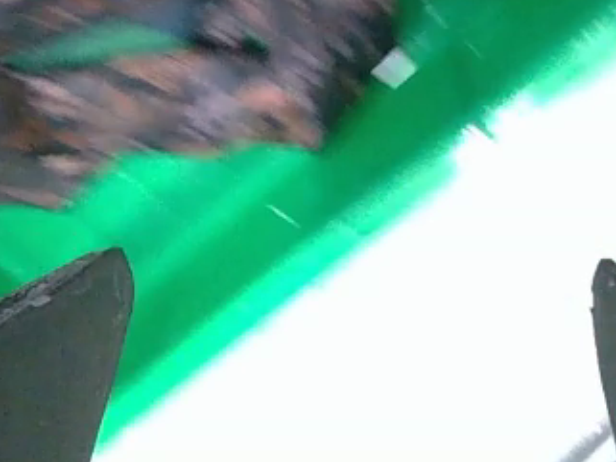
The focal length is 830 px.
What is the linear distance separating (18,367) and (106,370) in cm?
3.5

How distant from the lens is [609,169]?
26.5 centimetres

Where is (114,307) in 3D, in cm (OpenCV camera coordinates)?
(-3.3, 1.3, 14.7)

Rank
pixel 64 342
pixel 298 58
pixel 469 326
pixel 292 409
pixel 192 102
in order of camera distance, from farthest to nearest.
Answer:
1. pixel 292 409
2. pixel 469 326
3. pixel 192 102
4. pixel 298 58
5. pixel 64 342

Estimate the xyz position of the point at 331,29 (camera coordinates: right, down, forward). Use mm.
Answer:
(6, -53, 216)

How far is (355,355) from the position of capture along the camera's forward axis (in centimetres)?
31.6

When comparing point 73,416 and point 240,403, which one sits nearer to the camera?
point 73,416

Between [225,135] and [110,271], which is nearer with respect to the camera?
[110,271]

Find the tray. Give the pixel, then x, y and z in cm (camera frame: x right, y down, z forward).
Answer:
(215, 232), at (-3.1, 0.0, 28.9)

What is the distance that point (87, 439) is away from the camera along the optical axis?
0.136 metres

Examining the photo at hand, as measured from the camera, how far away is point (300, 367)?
12.68 inches

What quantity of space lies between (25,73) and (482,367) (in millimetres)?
189

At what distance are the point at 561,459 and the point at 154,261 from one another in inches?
7.12

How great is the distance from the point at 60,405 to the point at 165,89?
140 mm

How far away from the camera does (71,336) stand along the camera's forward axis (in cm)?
12.8

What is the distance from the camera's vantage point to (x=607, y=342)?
5.38 inches

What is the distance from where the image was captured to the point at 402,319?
0.306 m

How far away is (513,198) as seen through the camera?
27.4 centimetres
